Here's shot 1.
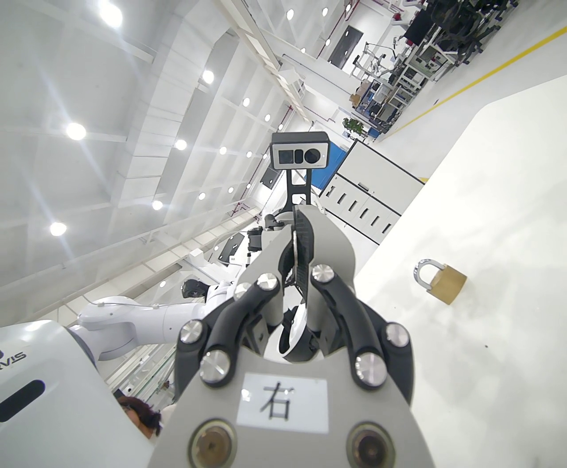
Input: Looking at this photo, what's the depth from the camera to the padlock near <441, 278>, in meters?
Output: 0.26
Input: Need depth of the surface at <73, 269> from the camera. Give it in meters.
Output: 3.25
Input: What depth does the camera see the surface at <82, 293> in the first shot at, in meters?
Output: 3.52
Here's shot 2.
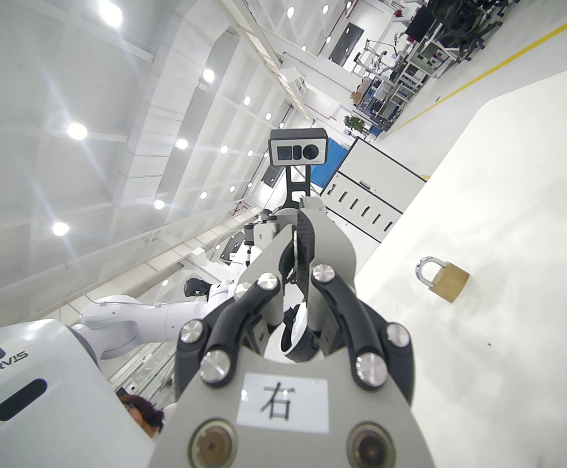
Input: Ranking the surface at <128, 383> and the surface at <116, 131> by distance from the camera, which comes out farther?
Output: surface at <128, 383>
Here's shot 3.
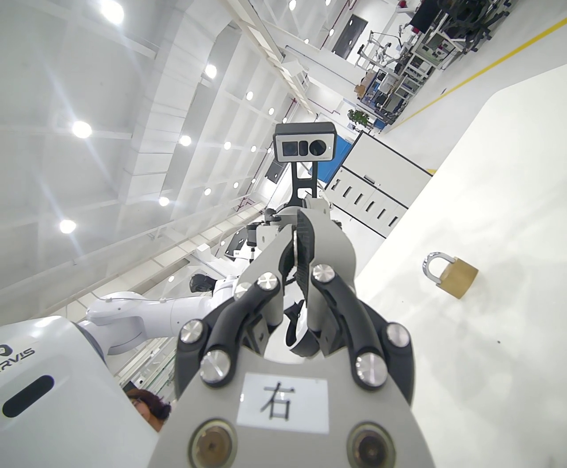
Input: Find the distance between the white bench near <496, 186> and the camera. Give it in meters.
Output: 0.29
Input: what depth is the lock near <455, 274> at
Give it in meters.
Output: 0.25
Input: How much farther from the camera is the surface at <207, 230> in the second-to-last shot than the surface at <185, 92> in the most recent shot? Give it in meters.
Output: 3.03
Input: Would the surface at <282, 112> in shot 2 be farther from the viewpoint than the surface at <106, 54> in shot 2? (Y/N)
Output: Y.
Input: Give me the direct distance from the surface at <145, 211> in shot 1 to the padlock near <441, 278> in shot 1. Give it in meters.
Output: 4.82
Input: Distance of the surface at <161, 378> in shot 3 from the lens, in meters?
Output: 4.08
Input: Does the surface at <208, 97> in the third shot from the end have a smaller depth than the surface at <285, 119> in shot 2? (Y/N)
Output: Y.
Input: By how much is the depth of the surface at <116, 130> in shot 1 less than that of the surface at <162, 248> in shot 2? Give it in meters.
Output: 2.14
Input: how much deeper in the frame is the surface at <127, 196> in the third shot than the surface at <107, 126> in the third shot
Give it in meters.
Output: 0.67
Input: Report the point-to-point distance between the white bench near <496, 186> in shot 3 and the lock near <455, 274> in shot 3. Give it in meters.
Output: 0.16
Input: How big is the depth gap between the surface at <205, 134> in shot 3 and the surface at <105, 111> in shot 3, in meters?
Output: 1.71
